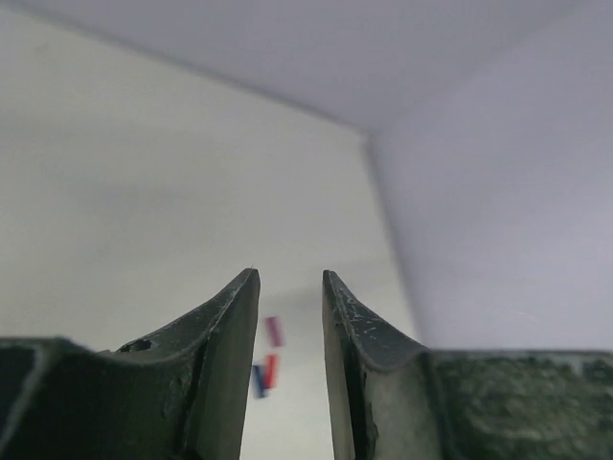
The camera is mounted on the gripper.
Operator: Can you tell how far point [103, 170] is from the camera?
Robot: 43.6 centimetres
Operator: Assess if point [604, 174] is at a larger distance from the camera than point [145, 367]. Yes or no?
Robot: Yes
Operator: Point [348, 423]: less than 3 centimetres from camera? Yes or no?
Robot: No
Operator: How far back from the lens is point [176, 234]?
Robot: 47.2 centimetres
